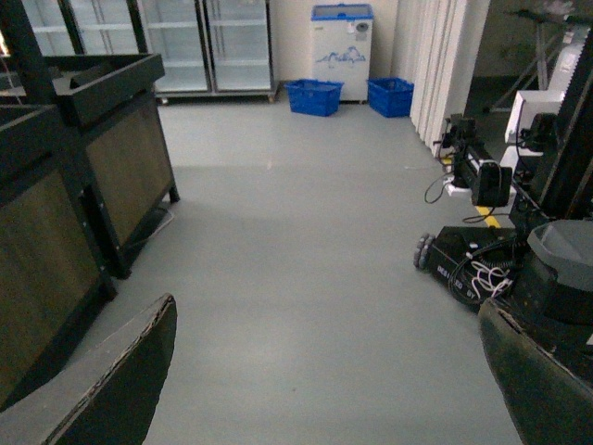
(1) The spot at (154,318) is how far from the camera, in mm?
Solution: Approximately 86 mm.
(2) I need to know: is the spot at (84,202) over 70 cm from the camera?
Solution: Yes.
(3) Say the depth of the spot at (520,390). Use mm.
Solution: Roughly 83 mm.
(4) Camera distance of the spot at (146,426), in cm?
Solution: It's roughly 8.5 cm from the lens.
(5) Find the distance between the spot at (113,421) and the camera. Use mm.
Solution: Depth: 72 mm.
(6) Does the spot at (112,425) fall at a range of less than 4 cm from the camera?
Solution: No.
